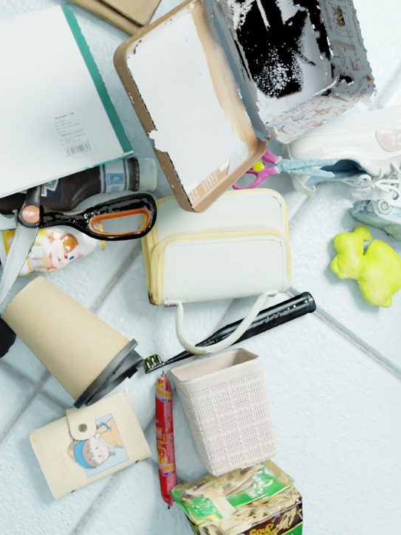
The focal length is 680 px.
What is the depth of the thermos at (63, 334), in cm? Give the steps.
Edges: (25, 279), (115, 387)
Physical size across the view ≈ 14.8 cm
Apparent size = √((115 - 25)² + (387 - 279)²) = 141 px
Distance = focal length × physical size / apparent size = 680 × 14.8 / 141 = 71.4 cm
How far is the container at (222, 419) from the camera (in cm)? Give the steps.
Edges: (209, 355), (247, 467)
Physical size across the view ≈ 12.9 cm
Apparent size = √((247 - 209)² + (467 - 355)²) = 118 px
Distance = focal length × physical size / apparent size = 680 × 12.9 / 118 = 74.3 cm
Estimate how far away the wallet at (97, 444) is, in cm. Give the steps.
Edges: (39, 465), (137, 419)
Physical size across the view ≈ 11.9 cm
Apparent size = √((137 - 39)² + (465 - 419)²) = 108 px
Distance = focal length × physical size / apparent size = 680 × 11.9 / 108 = 74.9 cm
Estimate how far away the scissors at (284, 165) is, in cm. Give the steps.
Edges: (231, 187), (335, 174)
Physical size across the view ≈ 11.7 cm
Apparent size = √((335 - 231)² + (187 - 174)²) = 105 px
Distance = focal length × physical size / apparent size = 680 × 11.7 / 105 = 75.8 cm
